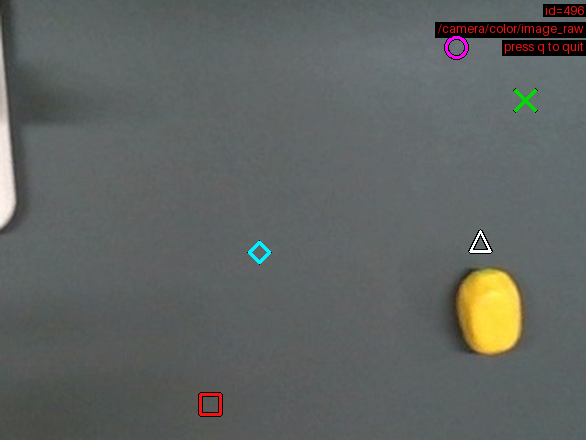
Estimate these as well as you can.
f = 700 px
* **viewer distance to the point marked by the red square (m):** 0.659
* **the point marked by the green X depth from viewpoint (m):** 0.634
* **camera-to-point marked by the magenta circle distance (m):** 0.623
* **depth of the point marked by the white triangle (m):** 0.652
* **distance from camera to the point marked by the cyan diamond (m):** 0.639
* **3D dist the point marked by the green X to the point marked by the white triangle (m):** 0.131
